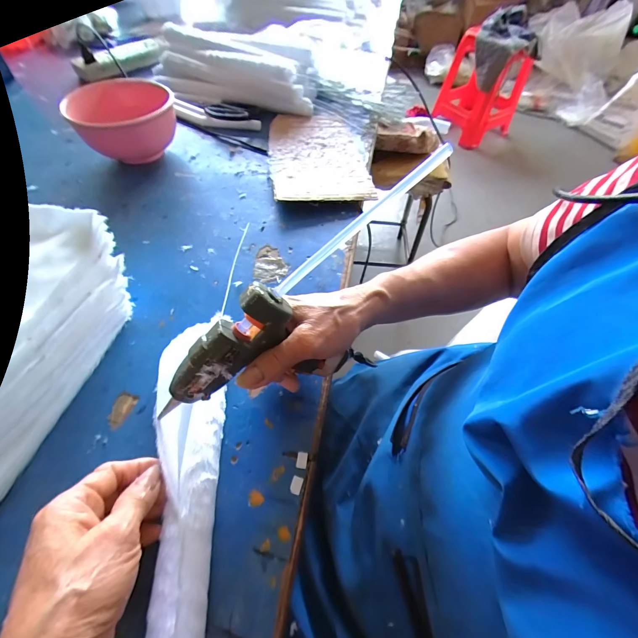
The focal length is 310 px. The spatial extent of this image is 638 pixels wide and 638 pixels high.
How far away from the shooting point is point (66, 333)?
26.0 cm

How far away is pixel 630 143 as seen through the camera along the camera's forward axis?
1.579 m

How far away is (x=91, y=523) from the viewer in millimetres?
178

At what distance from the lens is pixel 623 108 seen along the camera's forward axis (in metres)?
1.565

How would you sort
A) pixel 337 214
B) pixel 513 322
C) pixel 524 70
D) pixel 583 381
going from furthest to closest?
1. pixel 524 70
2. pixel 337 214
3. pixel 513 322
4. pixel 583 381

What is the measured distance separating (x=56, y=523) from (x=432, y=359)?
363 millimetres

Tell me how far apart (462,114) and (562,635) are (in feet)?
7.486

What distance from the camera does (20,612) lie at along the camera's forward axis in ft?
0.452

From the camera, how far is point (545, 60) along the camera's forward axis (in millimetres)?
1741

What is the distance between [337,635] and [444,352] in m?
0.304

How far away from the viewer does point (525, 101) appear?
1.827 meters

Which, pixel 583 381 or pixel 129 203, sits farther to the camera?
pixel 129 203

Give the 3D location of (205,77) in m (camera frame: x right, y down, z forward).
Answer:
(-0.220, -0.468, 0.599)

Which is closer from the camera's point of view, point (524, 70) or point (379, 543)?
point (379, 543)

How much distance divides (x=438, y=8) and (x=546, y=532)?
243.4 cm

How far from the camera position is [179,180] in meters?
0.475

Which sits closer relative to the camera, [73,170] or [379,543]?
[379,543]

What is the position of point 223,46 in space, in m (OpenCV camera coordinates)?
(-0.181, -0.516, 0.584)

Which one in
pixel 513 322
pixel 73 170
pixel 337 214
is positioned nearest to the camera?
pixel 513 322

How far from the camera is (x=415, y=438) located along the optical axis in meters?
0.277

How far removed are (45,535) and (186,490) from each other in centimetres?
7.9

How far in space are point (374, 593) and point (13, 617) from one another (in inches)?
9.60

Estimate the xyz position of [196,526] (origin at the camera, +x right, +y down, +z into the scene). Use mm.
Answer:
(-85, 144, 214)
